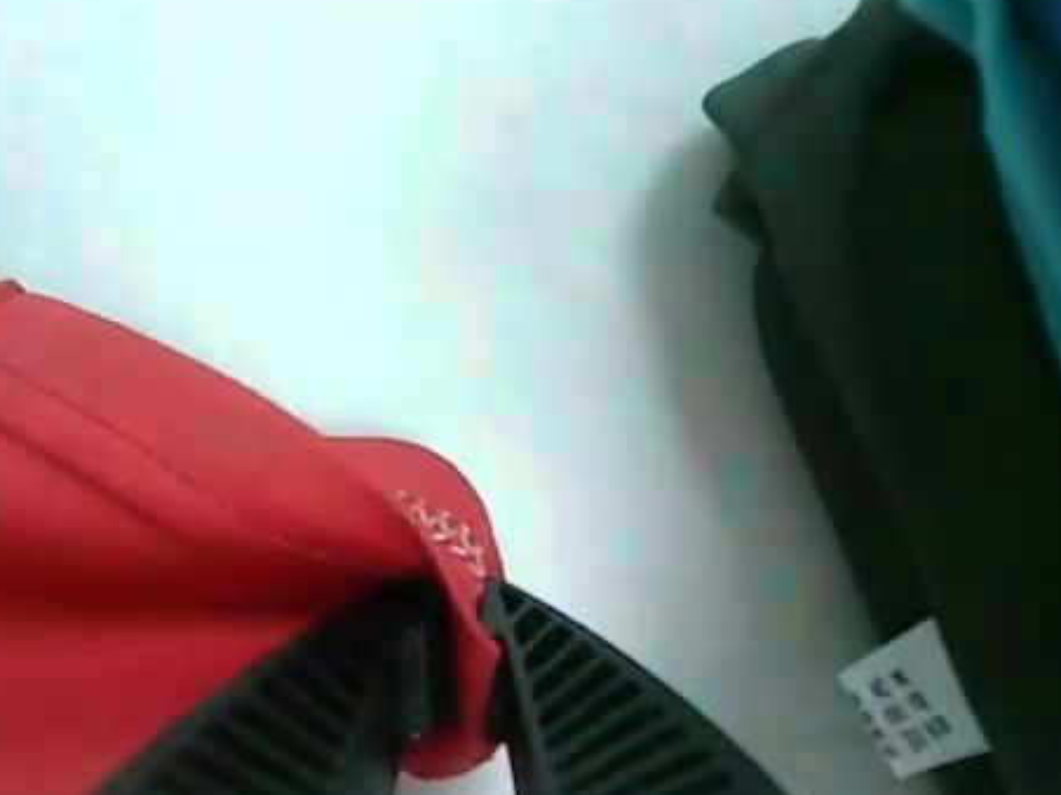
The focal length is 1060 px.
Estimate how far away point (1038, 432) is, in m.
0.103
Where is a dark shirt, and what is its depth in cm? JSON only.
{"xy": [893, 456], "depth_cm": 10.9}
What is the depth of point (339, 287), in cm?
14.0
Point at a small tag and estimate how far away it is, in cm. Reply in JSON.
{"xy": [911, 700], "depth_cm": 11.5}
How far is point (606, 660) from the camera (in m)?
0.111
